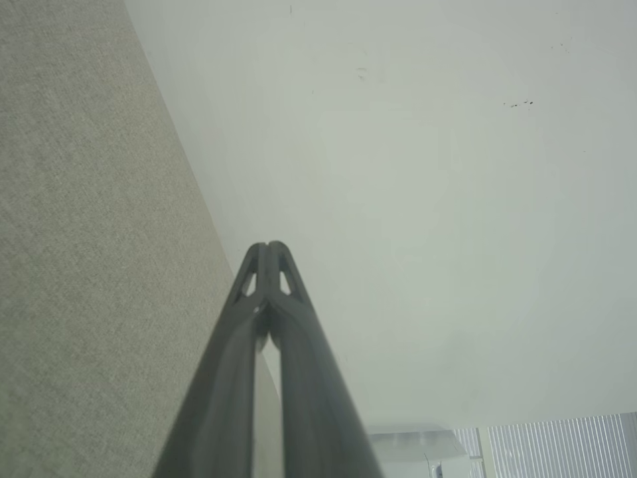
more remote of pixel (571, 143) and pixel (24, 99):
Pixel (571, 143)
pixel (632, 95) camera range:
53.7 centimeters
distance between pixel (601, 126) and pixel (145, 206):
71.4 centimeters
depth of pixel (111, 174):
21.4 centimeters
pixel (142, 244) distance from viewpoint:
23.9 centimeters
